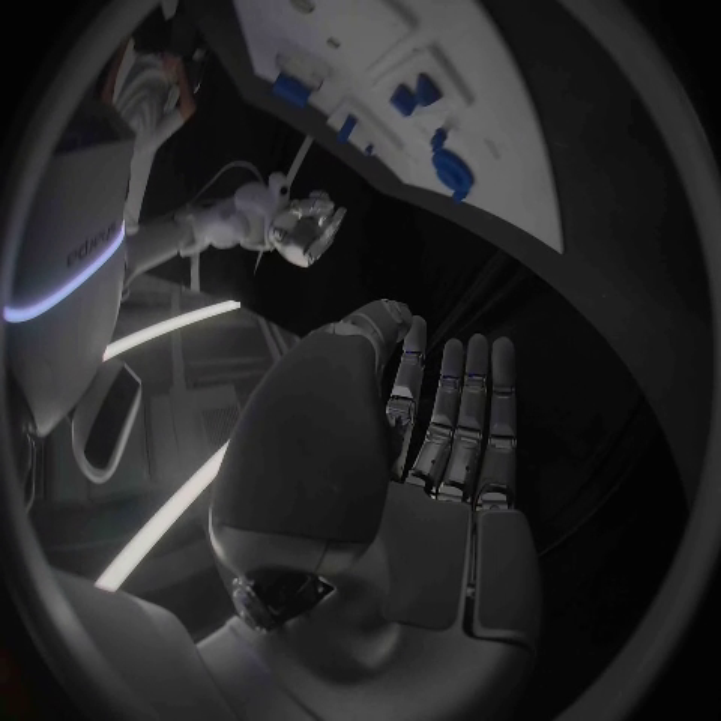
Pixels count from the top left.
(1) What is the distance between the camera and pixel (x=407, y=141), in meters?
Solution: Estimated at 0.23 m.
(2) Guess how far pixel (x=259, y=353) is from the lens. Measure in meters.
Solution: Roughly 2.98 m from the viewpoint.
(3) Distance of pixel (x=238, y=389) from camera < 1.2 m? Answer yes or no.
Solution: no
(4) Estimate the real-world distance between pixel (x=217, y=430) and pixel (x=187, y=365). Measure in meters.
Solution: ~0.79 m
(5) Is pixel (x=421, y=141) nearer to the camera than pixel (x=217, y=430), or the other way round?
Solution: Pixel (x=421, y=141) is closer to the camera.
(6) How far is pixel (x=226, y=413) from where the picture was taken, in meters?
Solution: Roughly 2.20 m from the viewpoint.
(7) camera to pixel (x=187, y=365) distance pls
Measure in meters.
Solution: Maybe 2.00 m.
